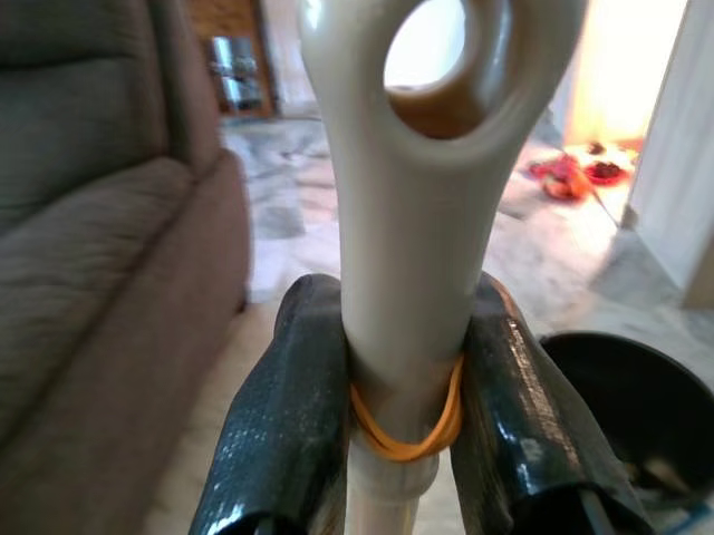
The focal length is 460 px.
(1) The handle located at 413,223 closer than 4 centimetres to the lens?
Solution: nope
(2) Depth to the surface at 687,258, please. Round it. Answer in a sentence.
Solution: The distance from the camera to the surface at 687,258 is 114 centimetres.
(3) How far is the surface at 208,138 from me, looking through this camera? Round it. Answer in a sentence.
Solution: The surface at 208,138 has a depth from the camera of 99 centimetres.
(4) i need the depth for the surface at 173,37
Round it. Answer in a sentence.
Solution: The range from the camera to the surface at 173,37 is 88 centimetres.
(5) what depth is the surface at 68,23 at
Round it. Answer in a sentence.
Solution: The scene depth at the surface at 68,23 is 77 centimetres.
